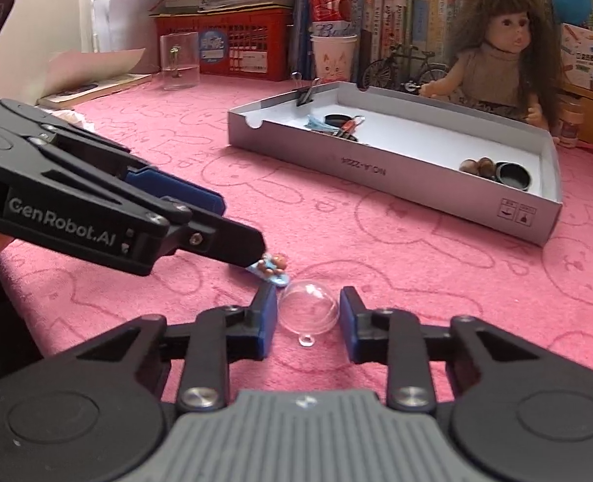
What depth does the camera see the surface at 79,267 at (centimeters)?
19.7
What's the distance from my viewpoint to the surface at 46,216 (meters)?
0.085
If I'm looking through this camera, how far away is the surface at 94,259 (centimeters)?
9.9
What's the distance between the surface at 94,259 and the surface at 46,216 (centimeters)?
2.0
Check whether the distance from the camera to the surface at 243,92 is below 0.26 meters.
nope
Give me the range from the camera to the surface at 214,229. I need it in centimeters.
15.2
